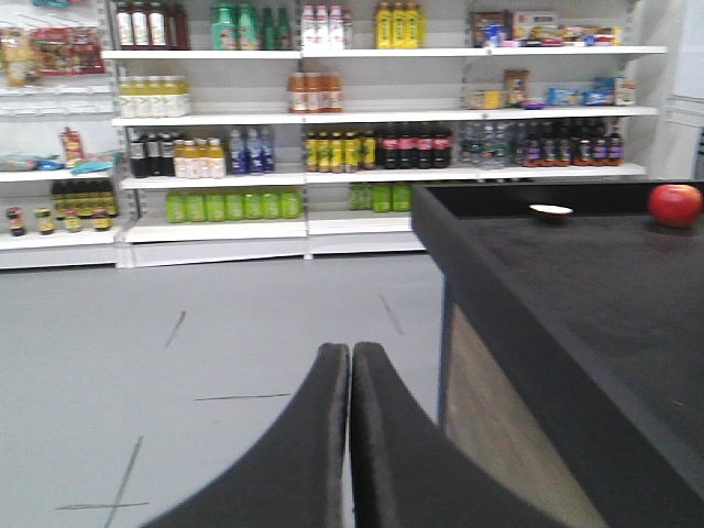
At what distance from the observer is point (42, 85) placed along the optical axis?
9.001ft

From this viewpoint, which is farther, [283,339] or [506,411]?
[283,339]

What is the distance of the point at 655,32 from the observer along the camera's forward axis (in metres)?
2.964

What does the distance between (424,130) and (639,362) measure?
2.428m

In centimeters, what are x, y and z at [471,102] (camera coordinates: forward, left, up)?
(287.5, -65.0, 76.1)

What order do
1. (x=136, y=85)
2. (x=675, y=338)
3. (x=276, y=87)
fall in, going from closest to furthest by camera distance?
(x=675, y=338), (x=136, y=85), (x=276, y=87)

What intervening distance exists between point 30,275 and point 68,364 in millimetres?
964

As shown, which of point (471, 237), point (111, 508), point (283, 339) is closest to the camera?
point (471, 237)

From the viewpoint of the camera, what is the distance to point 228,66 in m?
2.814

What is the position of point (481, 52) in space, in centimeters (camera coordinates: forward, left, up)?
(262.4, -63.9, 93.6)

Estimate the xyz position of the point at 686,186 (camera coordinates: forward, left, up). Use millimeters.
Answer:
(1112, -687, 124)

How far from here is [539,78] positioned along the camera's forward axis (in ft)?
9.903

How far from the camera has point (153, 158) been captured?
273.0 centimetres

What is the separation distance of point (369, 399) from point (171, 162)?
2835 millimetres

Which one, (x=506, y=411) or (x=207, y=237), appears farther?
(x=207, y=237)

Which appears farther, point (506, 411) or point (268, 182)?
point (268, 182)

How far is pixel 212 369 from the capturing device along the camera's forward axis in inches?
73.10

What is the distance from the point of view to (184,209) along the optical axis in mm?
2854

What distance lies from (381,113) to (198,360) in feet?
4.979

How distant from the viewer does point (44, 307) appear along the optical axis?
7.599ft

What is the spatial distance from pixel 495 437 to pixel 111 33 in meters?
2.665

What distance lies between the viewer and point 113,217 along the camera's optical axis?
2.939 metres

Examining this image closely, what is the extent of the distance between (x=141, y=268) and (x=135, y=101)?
79.8 cm
